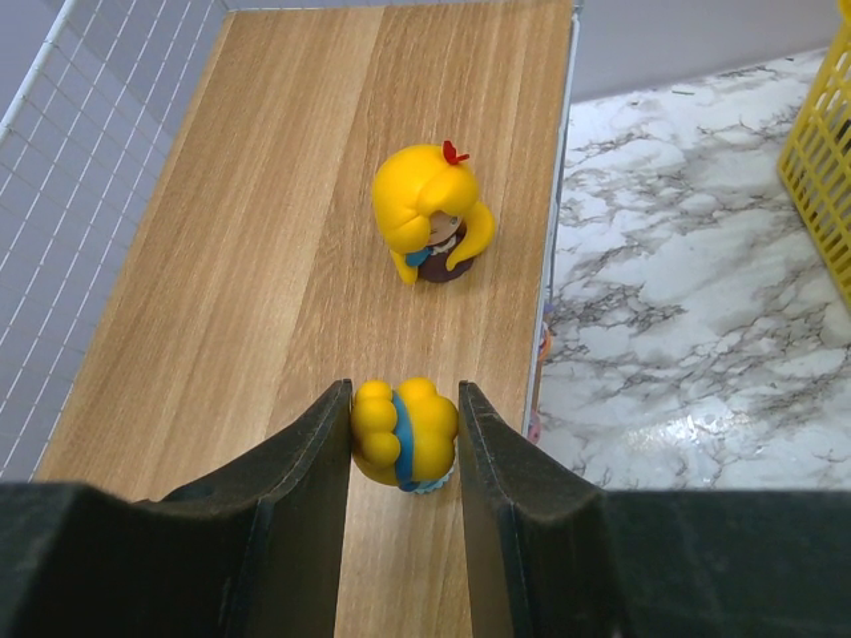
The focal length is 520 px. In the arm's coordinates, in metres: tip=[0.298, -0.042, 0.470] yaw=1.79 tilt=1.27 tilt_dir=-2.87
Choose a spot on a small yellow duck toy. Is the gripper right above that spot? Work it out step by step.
Small yellow duck toy: at (402, 433)
Where the gripper would land: (406, 390)
Error right in the picture ≈ 0.001 m
Error up in the picture ≈ -0.014 m
Picture right, in the arm's axes = (cos(yaw), sin(yaw)) = (cos(1.79), sin(1.79)) = (-0.217, 0.976)
Picture up, in the arm's axes = (-sin(yaw), cos(yaw)) = (-0.976, -0.217)
Move = error right × picture right + error up × picture up = 0.001 × (-0.217, 0.976) + (-0.014) × (-0.976, -0.217) = (0.013, 0.004) m
New position = tip + move = (0.298, -0.042) + (0.013, 0.004) = (0.311, -0.038) m
Length of the move = √(0.013² + 0.004²) = 0.014 m
Lined up (within 0.02 m)? 0.014 < 0.02, so yes
